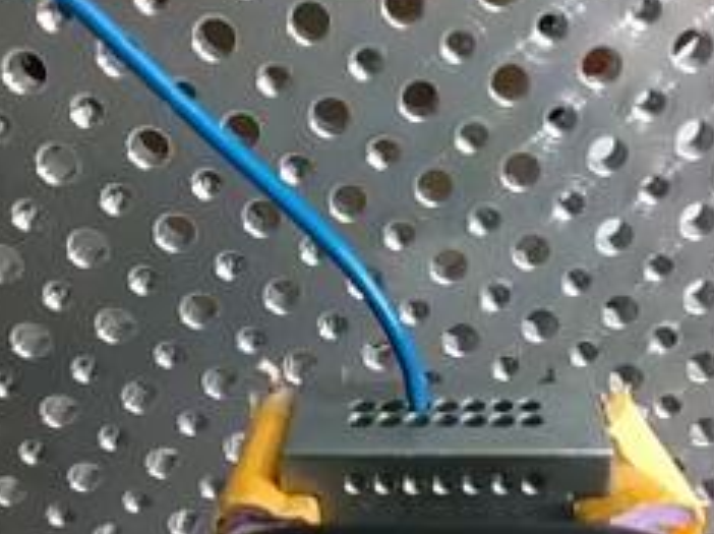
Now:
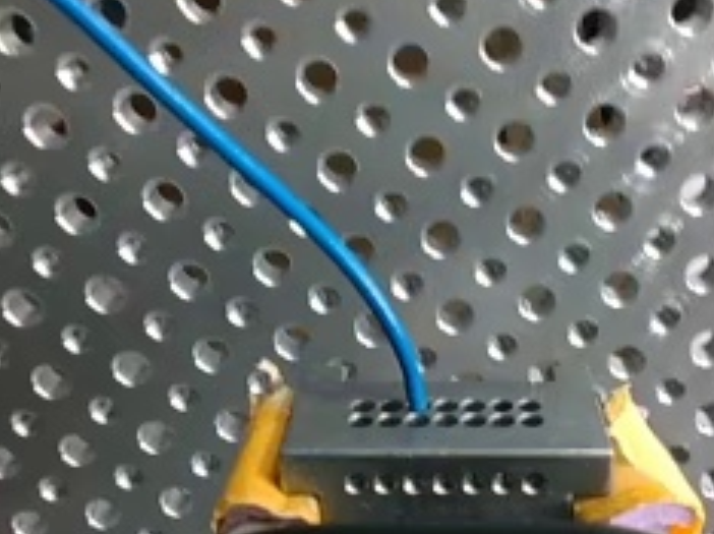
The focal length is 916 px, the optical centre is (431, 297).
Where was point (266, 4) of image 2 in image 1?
out of view
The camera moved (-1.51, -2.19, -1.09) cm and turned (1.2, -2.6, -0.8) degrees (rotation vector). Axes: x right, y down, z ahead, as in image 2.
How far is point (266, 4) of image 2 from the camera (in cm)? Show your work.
Match in image 1: out of view, so can't triangulate
Depth by eye ≈ 19.2 cm
